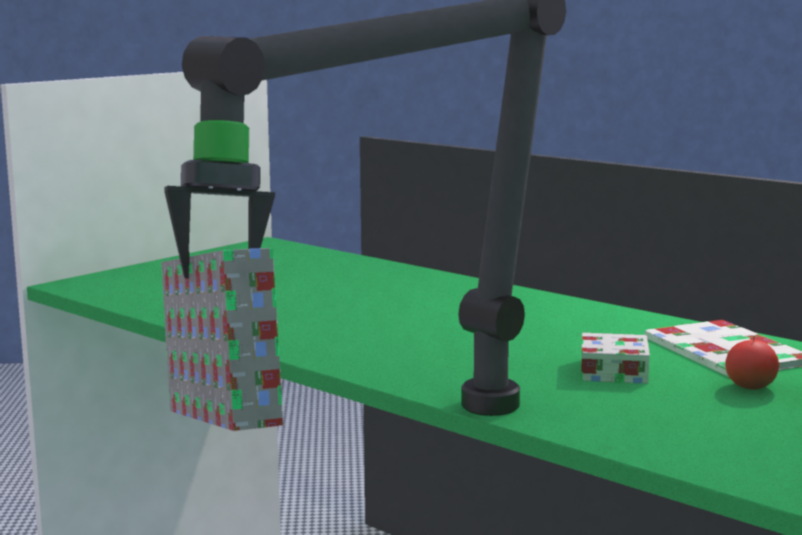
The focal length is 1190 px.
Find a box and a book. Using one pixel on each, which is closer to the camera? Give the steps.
Box: pixel (224, 338), depth ≈ 124.6 cm
Book: pixel (716, 343), depth ≈ 204.4 cm
Comparison: 124.6 < 204.4
Closer: box
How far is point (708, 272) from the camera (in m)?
2.596
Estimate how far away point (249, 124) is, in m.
2.910
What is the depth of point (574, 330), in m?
2.172
